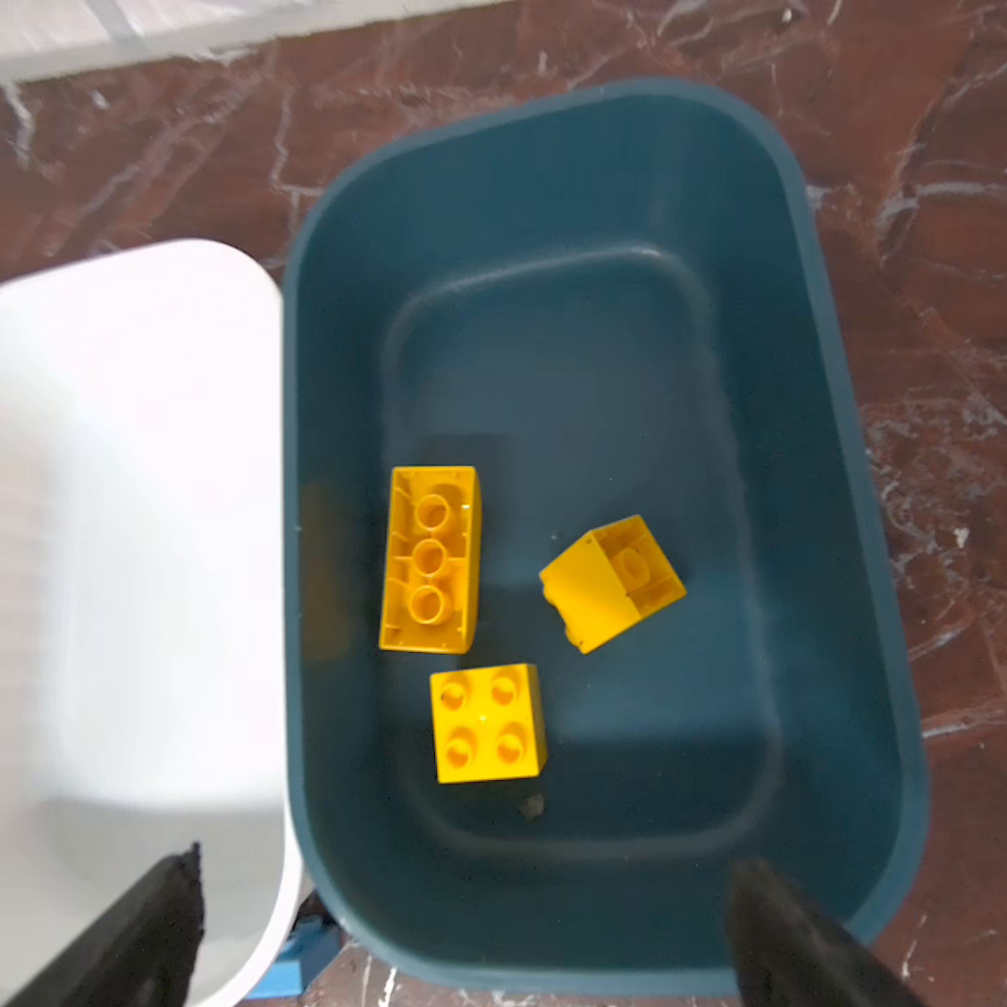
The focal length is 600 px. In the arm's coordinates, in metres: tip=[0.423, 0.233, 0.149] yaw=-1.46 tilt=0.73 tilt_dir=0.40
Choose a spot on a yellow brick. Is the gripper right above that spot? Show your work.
Yellow brick: at (487, 709)
Where the gripper would land: (541, 774)
Offset right in the picture: about -0.012 m
Offset up in the picture: about 0.022 m
Picture right, in the arm's axes = (cos(yaw), sin(yaw)) = (cos(-1.46), sin(-1.46)) = (0.111, -0.994)
Picture up, in the arm's axes = (-sin(yaw), cos(yaw)) = (0.994, 0.111)
Move = offset right * picture right + offset up * picture up = -0.012 * (0.111, -0.994) + 0.022 * (0.994, 0.111) = (0.021, 0.014) m
New position = tip + move = (0.423, 0.233) + (0.021, 0.014) = (0.444, 0.247) m
Distance to move = sqrt(0.021^2 + 0.014^2) = 0.025 m
Lined up (within 0.02 m)? 0.025 >= 0.02, so no
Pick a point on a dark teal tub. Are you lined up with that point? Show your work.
Dark teal tub: at (564, 310)
Where the gripper would land: (541, 774)
Offset right in the picture: about 0.017 m
Offset up in the picture: about 0.170 m
Picture right, in the arm's axes = (cos(yaw), sin(yaw)) = (cos(-1.46), sin(-1.46)) = (0.111, -0.994)
Picture up, in the arm's axes = (-sin(yaw), cos(yaw)) = (0.994, 0.111)
Move = offset right * picture right + offset up * picture up = 0.017 * (0.111, -0.994) + 0.170 * (0.994, 0.111) = (0.171, 0.002) m
New position = tip + move = (0.423, 0.233) + (0.171, 0.002) = (0.594, 0.235) m
Distance to move = sqrt(0.171^2 + 0.002^2) = 0.171 m
Lined up (within 0.02 m)? 0.171 >= 0.02, so no
